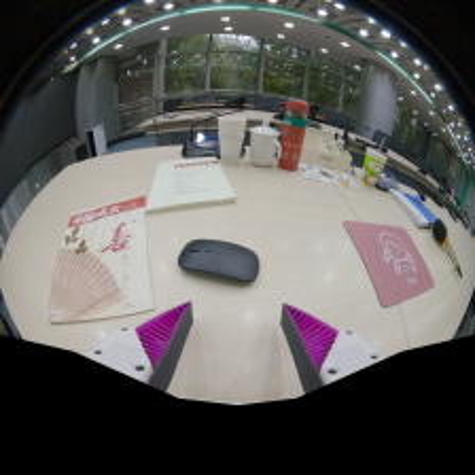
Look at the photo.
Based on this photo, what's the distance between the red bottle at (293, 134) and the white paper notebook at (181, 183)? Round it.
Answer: 33 centimetres.
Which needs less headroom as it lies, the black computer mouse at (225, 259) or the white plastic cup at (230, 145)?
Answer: The black computer mouse.
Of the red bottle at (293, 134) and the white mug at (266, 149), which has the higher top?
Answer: The red bottle.
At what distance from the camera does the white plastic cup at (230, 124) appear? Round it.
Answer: 42 centimetres.
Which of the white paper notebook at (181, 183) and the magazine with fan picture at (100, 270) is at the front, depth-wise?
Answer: The magazine with fan picture.
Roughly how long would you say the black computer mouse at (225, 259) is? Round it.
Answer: 11 centimetres.
